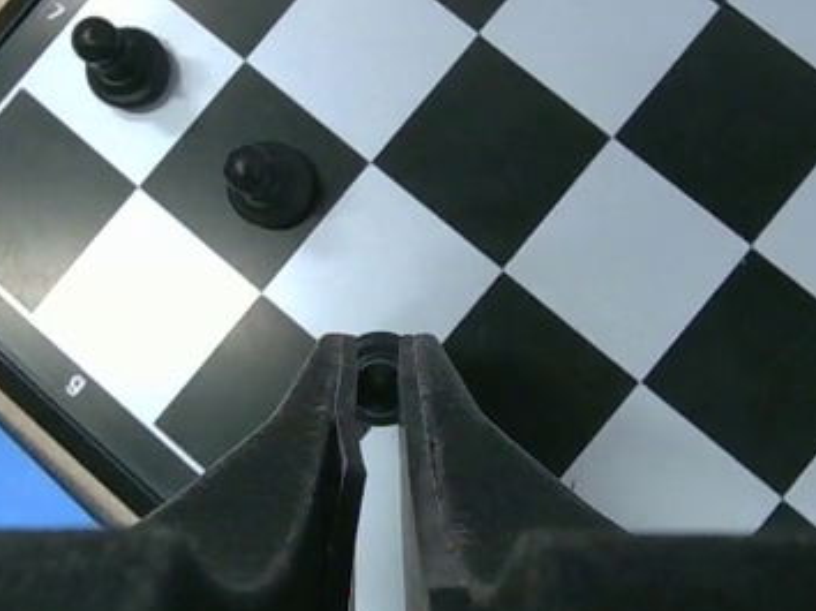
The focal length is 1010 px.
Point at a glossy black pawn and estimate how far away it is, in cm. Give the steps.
Location: (130, 65)
Edge pixels: (107, 101), (131, 29)
Apparent size = √((131 − 107)² + (101 − 29)²) = 76 px
True size ≈ 1.4 cm
Depth = focal length × true size ÷ apparent size = 1010 × 1.4 ÷ 76 = 18.6 cm
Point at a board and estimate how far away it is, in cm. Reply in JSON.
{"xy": [775, 12], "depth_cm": 18.2}
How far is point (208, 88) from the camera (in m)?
0.19
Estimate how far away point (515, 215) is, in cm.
18.3
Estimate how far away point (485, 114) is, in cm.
18.5
